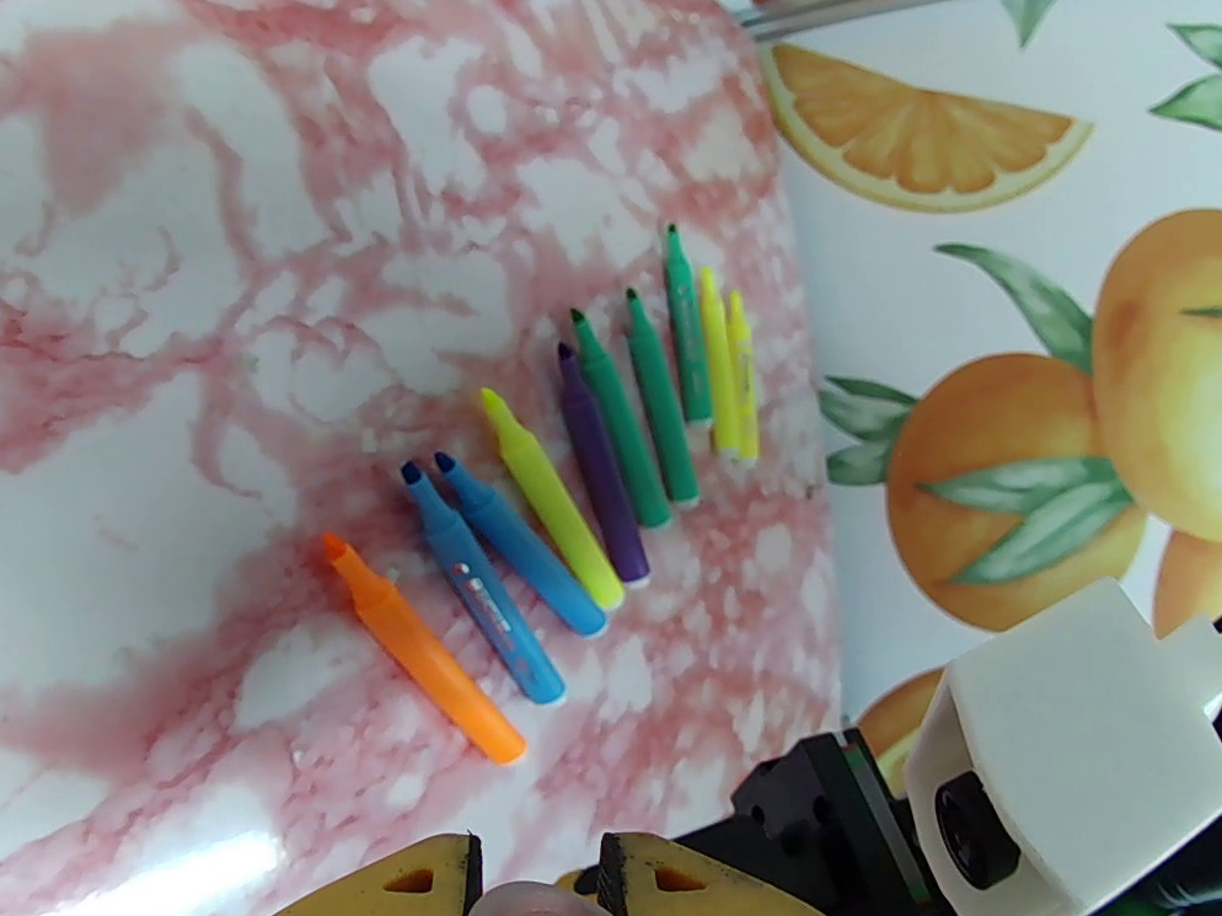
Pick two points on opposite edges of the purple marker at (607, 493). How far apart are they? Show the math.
True span ~ 11.8 cm
Opposite edges: (558, 345), (638, 584)
Span in pixels = sqrt((638 - 558)**2 + (584 - 345)**2) = 252 px
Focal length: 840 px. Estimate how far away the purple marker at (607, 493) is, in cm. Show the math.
Depth = focal length * true span / span in pixels = 840 * 11.8 / 252 = 39.3 cm
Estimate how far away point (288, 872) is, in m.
0.221
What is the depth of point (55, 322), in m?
0.180
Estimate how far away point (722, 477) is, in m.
0.522
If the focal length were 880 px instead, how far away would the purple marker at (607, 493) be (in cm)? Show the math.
Depth = focal length * true span / span in pixels = 880 * 11.8 / 252 = 41.2 cm
